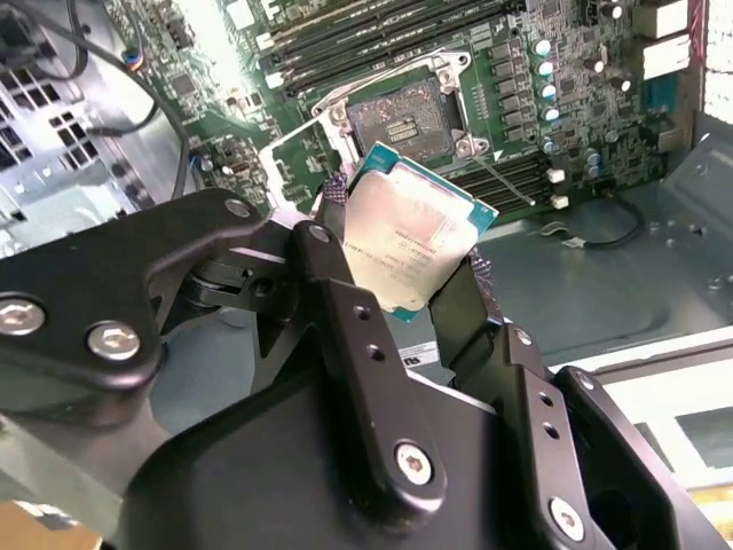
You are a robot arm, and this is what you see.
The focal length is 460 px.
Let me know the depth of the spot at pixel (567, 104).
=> around 284 mm
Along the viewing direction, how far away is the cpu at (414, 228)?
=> around 142 mm
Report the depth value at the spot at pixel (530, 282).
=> around 278 mm
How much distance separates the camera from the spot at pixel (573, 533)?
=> around 64 mm
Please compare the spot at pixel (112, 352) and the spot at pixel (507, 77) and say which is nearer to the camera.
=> the spot at pixel (112, 352)
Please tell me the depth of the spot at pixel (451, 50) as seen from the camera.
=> around 268 mm
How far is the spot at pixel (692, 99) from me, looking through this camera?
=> around 254 mm
